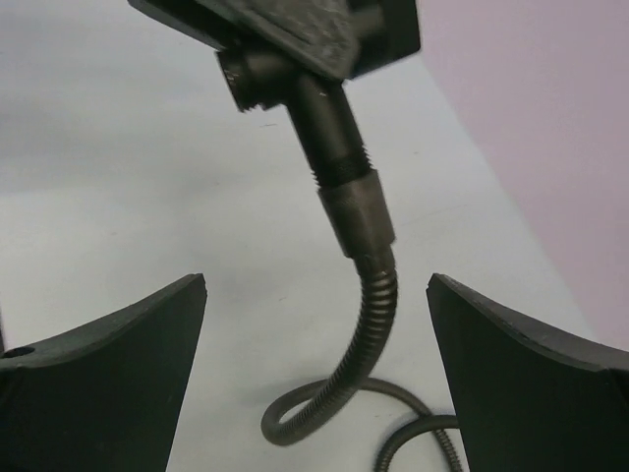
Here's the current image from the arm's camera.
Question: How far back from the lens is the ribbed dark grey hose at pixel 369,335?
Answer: 133 mm

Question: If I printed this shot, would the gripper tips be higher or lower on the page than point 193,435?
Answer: higher

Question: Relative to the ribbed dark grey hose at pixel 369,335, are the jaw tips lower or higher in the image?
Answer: higher

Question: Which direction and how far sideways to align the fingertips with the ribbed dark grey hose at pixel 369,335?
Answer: right 18 mm

